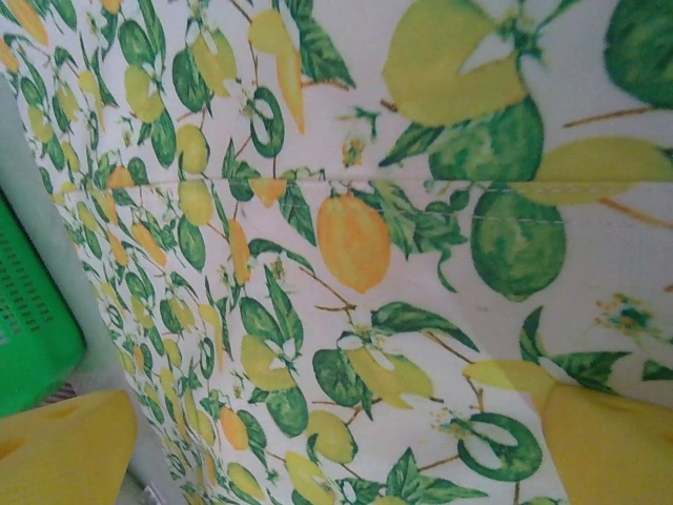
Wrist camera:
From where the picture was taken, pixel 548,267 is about 8.4 centimeters away.
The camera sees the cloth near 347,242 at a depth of 11.4 centimeters.
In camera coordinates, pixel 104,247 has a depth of 22.9 centimeters.
